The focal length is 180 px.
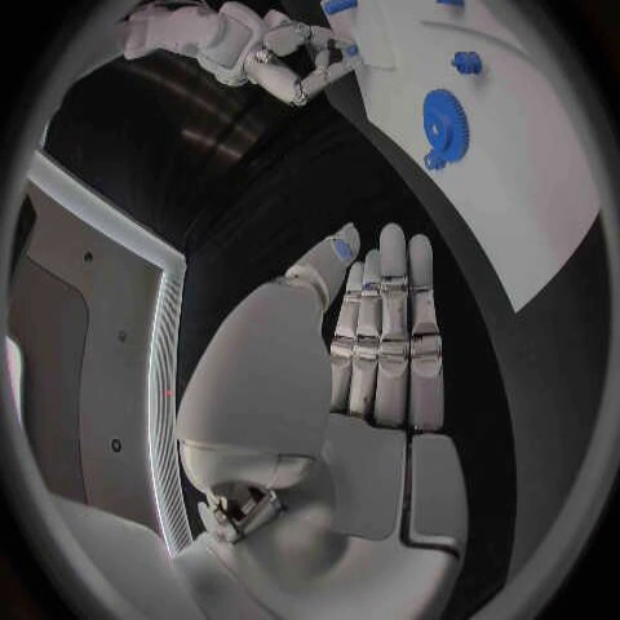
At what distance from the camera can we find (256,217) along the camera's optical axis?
1.248 meters

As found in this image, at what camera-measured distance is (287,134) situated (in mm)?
1274

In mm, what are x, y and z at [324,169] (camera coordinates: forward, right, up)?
(1022, 82, 747)

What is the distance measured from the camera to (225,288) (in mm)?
1231

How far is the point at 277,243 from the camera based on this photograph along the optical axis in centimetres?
105.9

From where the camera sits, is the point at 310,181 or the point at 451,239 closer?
the point at 451,239

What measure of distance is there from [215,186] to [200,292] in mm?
857

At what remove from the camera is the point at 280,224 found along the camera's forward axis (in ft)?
3.578

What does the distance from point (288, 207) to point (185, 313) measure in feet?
4.293

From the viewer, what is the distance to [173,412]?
1.229 meters

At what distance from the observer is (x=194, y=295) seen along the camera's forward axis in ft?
4.817

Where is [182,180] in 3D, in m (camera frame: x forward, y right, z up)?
(1.185, -1.201, 0.964)

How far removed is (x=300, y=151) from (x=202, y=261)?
1.250 meters

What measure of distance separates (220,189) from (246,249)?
0.805m

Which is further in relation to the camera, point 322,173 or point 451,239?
point 322,173

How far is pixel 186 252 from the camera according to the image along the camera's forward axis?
1.816m

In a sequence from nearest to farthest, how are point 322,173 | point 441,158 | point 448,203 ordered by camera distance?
1. point 441,158
2. point 448,203
3. point 322,173
